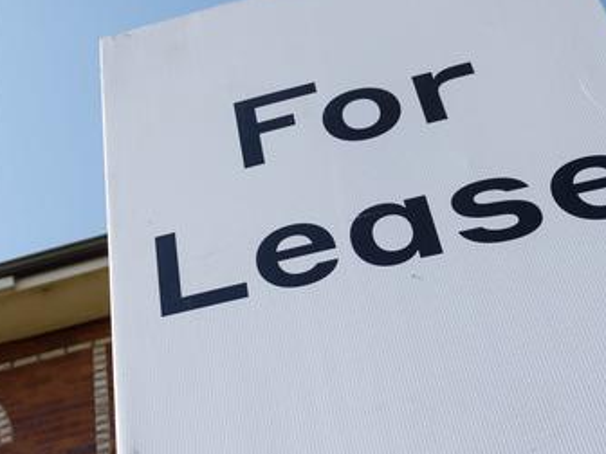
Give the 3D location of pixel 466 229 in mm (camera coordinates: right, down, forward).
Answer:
(408, 7, 2913)

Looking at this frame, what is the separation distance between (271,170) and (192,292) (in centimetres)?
47

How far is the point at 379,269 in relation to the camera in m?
2.86

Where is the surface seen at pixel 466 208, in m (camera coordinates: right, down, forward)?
(0.41, -0.05, 2.95)

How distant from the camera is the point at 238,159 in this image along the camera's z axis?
3245 millimetres

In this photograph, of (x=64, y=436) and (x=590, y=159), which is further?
(x=64, y=436)

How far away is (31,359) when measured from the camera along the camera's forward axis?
878cm

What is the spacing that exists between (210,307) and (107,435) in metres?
5.57

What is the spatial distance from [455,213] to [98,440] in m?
5.77

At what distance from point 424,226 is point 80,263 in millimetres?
5891

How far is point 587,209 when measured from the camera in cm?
287

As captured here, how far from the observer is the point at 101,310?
8.84 m

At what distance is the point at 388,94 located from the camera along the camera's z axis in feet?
10.8

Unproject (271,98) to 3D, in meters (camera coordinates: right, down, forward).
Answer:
(-0.10, -0.38, 3.40)

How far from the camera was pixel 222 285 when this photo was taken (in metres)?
2.94

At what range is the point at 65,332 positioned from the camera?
349 inches

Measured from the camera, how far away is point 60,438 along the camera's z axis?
825cm

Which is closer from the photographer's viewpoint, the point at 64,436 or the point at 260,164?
the point at 260,164

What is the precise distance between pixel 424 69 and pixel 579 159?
1.91ft

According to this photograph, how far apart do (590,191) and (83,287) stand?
20.3 ft
